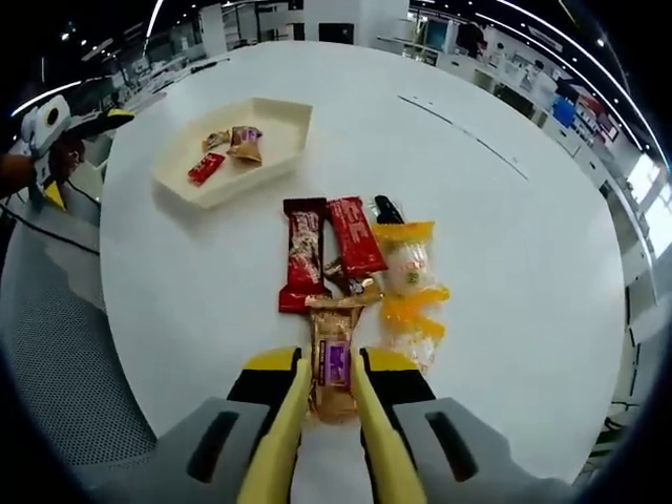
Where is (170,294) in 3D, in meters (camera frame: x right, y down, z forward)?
(-0.143, 0.037, 0.154)

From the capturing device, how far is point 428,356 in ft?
0.45

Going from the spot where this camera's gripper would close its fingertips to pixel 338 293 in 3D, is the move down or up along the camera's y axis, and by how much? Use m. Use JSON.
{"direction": "up", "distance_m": 0.026}

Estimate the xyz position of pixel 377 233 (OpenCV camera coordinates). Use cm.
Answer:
(3.3, -1.4, 16.4)

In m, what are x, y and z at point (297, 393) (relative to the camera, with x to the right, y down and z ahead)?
(-0.012, 0.048, 0.064)

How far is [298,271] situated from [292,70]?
60.3cm

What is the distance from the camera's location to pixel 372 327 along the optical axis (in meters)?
0.15

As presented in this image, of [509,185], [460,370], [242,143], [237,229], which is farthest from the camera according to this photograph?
[509,185]

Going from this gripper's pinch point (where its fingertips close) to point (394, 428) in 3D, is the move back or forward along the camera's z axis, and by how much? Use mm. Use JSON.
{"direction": "back", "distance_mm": 80}

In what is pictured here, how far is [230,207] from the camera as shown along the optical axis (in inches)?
7.88

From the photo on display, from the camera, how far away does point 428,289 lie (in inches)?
5.66

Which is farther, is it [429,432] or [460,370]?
[460,370]

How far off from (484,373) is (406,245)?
12.6 cm

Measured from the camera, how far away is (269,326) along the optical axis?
0.15 metres

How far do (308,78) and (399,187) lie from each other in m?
0.42

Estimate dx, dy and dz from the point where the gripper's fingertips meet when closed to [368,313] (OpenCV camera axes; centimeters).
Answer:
(1.4, -1.2, 2.7)

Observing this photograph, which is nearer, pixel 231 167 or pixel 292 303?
pixel 292 303

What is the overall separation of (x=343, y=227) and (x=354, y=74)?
1.708ft

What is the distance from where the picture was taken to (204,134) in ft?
0.86

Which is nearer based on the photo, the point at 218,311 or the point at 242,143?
the point at 218,311

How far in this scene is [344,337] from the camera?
0.434 ft

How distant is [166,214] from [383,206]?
0.23m

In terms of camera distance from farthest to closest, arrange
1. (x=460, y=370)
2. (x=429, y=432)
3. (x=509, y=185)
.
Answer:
(x=509, y=185) → (x=460, y=370) → (x=429, y=432)

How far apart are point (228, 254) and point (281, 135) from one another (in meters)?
0.17

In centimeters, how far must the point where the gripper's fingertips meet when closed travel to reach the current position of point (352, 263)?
5.3

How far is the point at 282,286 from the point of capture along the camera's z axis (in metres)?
0.16

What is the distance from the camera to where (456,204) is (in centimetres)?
21.1
